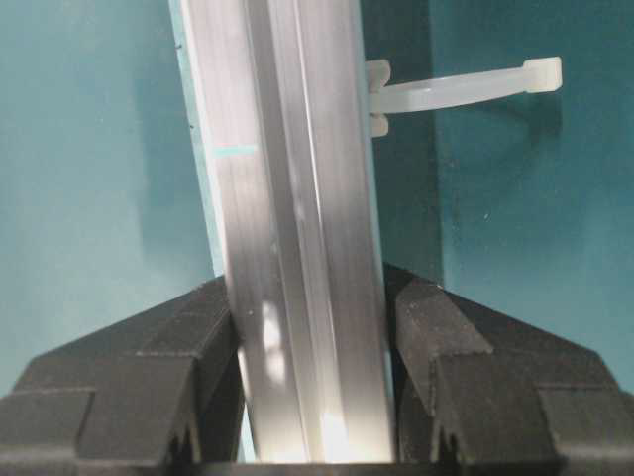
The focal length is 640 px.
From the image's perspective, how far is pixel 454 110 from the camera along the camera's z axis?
0.17m

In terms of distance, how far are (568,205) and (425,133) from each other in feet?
0.15

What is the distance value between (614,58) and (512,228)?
0.05m

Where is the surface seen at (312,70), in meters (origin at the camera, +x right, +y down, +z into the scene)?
(0.000, -0.030, 0.109)

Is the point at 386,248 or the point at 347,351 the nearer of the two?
the point at 347,351

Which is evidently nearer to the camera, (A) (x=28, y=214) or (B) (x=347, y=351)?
(B) (x=347, y=351)

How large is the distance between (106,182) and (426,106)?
8.5cm

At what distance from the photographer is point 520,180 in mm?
174

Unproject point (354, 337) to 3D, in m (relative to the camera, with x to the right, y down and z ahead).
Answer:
(0.008, 0.017, 0.119)

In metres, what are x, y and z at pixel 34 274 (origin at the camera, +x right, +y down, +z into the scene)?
(-0.078, 0.008, 0.180)

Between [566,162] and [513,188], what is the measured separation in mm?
15

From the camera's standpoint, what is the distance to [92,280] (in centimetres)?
18.1

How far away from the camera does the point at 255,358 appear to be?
0.397 ft

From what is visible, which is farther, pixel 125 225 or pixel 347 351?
pixel 125 225

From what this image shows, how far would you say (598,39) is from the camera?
6.37 inches

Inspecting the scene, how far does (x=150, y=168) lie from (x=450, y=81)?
80 millimetres

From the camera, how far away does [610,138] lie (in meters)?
0.17

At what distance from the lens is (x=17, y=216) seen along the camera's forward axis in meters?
0.17

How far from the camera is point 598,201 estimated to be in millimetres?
177

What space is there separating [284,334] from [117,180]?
0.08 meters

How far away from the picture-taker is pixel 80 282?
18.1 cm
